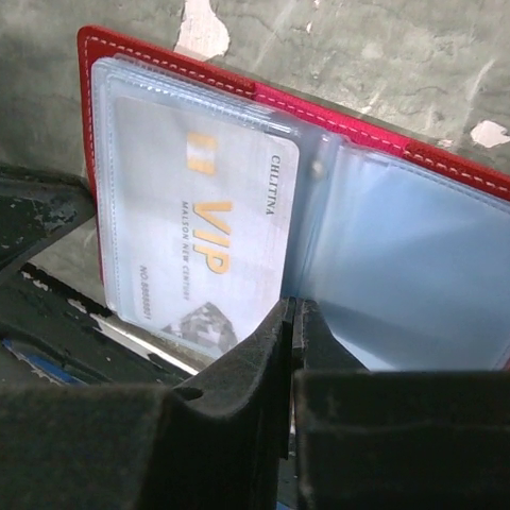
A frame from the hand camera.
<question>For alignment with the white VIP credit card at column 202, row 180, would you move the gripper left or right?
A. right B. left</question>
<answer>B.</answer>
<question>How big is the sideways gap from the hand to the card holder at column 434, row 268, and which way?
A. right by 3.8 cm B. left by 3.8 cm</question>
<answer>A.</answer>
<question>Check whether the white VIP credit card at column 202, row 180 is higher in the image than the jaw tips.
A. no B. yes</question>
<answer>B.</answer>
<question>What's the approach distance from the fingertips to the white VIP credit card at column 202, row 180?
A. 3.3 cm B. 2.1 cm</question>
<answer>B.</answer>
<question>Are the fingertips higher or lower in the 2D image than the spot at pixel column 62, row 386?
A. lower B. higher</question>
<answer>B.</answer>
